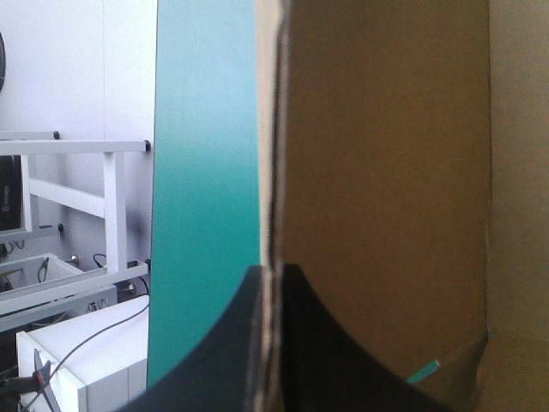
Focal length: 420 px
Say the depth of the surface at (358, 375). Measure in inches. approximately 2.6 inches
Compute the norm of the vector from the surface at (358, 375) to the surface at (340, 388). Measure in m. approximately 0.005 meters
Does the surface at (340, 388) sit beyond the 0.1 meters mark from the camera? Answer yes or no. no
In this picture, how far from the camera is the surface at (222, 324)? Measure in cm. approximately 8.5 centimeters
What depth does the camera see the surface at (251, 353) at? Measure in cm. approximately 7.5 centimeters
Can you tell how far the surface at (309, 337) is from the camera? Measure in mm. approximately 80 millimeters
